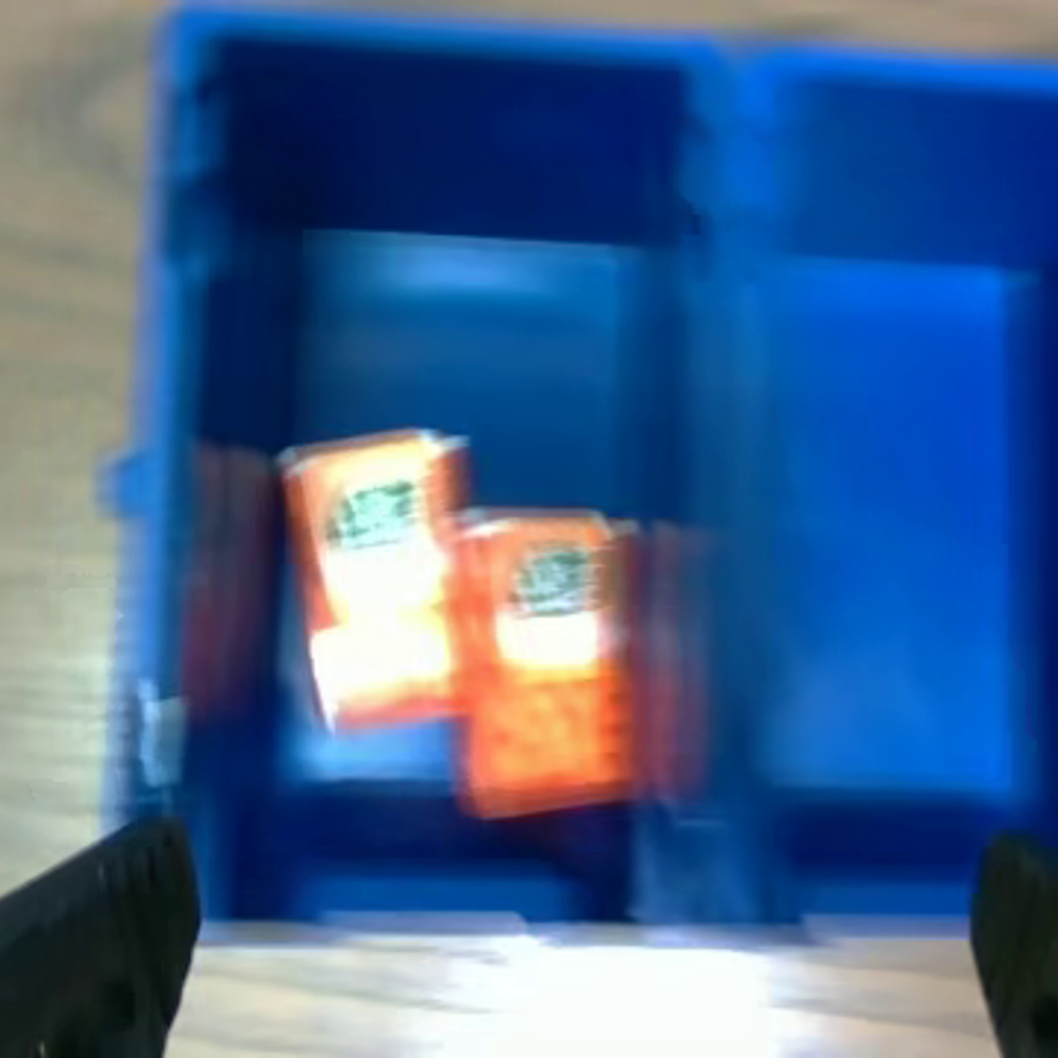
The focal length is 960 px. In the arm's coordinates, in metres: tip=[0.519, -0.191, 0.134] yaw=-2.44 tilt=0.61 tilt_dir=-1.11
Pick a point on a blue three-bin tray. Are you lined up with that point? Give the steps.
Blue three-bin tray: at (1018, 342)
Going straight down, the gripper lands at: (514, 761)
Offset right in the picture ≈ 0.125 m
Offset up in the picture ≈ 0.103 m
Picture right, in the arm's axes = (cos(yaw), sin(yaw)) = (cos(-2.44), sin(-2.44)) = (-0.764, -0.645)
Picture up, in the arm's axes = (-sin(yaw), cos(yaw)) = (0.645, -0.764)
Move = offset right × picture right + offset up × picture up = 0.125 × (-0.764, -0.645) + 0.103 × (0.645, -0.764) = (-0.029, -0.159) m
Target = tip + move = (0.519, -0.191) + (-0.029, -0.159) = (0.490, -0.350) m
Length of the move = √((-0.029)² + (-0.159)²) = 0.162 m
Lined up (within 0.02 m)? 0.162 ≥ 0.02, so no
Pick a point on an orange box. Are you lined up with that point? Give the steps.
Orange box: at (371, 486)
Going straight down, the gripper lands at: (514, 761)
Offset right in the picture ≈ -0.033 m
Offset up in the picture ≈ 0.058 m
Picture right, in the arm's axes = (cos(yaw), sin(yaw)) = (cos(-2.44), sin(-2.44)) = (-0.764, -0.645)
Picture up, in the arm's axes = (-sin(yaw), cos(yaw)) = (0.645, -0.764)
Move = offset right × picture right + offset up × picture up = -0.033 × (-0.764, -0.645) + 0.058 × (0.645, -0.764) = (0.063, -0.023) m
Target = tip + move = (0.519, -0.191) + (0.063, -0.023) = (0.582, -0.214) m
Length of the move = √(0.063² + (-0.023)²) = 0.067 m
Lined up (within 0.02 m)? 0.067 ≥ 0.02, so no
